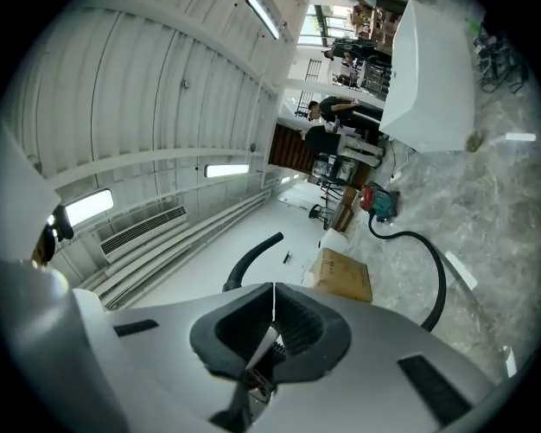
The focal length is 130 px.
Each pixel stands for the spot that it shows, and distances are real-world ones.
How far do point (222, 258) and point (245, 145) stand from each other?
99.31 inches

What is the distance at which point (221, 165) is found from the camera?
199.4cm

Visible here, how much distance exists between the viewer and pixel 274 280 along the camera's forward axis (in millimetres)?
2028

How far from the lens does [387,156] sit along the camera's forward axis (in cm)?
170.8

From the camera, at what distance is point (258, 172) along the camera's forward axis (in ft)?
12.254

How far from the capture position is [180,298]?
141.2cm

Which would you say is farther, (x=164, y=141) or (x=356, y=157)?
(x=356, y=157)

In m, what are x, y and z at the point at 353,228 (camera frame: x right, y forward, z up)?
(1.723, 2.444, -0.249)

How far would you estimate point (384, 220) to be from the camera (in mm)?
1395

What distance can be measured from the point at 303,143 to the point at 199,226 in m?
4.268

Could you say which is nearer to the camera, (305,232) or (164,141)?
(164,141)

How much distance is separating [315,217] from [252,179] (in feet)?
7.444

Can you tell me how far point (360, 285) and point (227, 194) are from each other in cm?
305.0

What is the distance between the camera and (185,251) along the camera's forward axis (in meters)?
2.051

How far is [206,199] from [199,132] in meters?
1.240

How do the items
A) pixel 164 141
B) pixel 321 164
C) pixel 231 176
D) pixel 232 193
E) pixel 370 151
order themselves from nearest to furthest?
1. pixel 164 141
2. pixel 370 151
3. pixel 231 176
4. pixel 232 193
5. pixel 321 164

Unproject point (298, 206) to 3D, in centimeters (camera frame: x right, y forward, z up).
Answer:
(109.2, 499.7, 40.5)

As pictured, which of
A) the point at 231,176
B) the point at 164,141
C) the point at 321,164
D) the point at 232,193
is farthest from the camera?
the point at 321,164

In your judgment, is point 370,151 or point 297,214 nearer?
point 370,151

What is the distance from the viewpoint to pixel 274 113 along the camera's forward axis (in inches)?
115.10

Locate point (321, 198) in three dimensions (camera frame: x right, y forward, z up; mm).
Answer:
(2703, 6561, 964)

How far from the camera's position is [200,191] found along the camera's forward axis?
7.332 ft

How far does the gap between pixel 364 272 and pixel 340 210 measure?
2.258 meters
